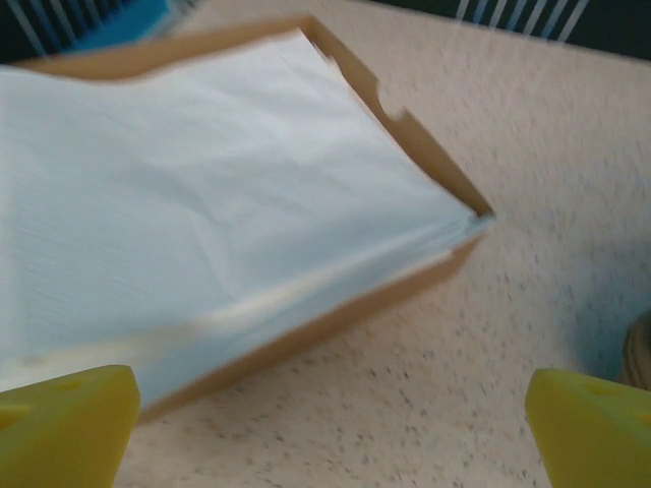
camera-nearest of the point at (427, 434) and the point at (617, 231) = point at (427, 434)
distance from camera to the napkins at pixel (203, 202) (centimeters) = 19.1
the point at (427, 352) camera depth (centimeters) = 21.3
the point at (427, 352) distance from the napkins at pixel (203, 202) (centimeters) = 14.0
